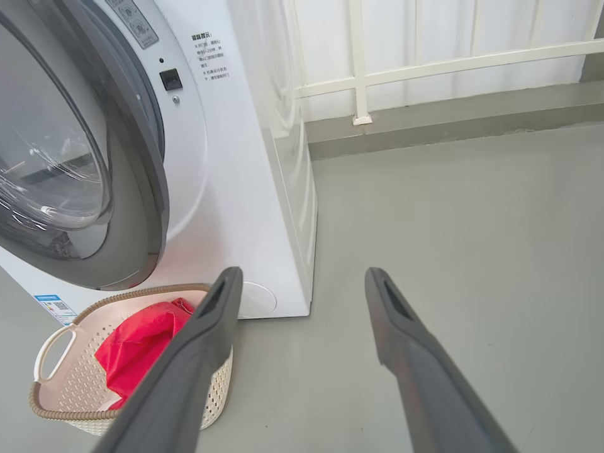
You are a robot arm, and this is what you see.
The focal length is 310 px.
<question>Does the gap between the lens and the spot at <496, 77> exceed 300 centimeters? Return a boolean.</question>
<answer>false</answer>
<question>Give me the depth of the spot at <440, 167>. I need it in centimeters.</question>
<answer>approximately 104.0 centimeters</answer>
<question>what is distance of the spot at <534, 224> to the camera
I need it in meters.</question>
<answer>approximately 0.738 meters</answer>
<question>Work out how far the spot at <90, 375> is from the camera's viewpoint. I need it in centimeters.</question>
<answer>approximately 52.8 centimeters</answer>
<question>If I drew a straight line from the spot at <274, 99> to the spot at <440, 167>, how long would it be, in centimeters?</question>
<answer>approximately 74.1 centimeters</answer>
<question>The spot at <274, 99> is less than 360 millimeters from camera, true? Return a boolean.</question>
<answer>false</answer>
